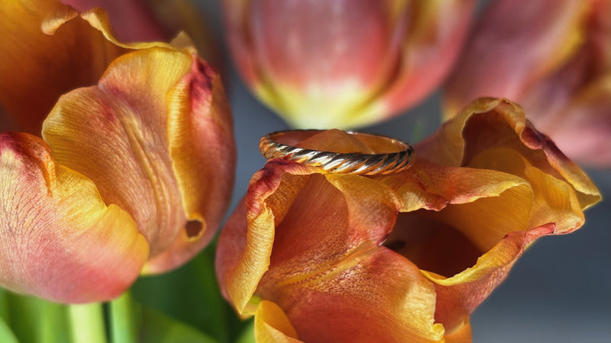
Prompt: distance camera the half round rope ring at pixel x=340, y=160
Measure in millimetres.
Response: 118 mm

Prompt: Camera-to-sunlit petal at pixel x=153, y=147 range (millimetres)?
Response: 127 mm

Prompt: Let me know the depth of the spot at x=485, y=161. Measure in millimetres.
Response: 132 mm

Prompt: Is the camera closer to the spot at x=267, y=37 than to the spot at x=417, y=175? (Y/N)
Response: N

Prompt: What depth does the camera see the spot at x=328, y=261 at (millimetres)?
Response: 120 mm

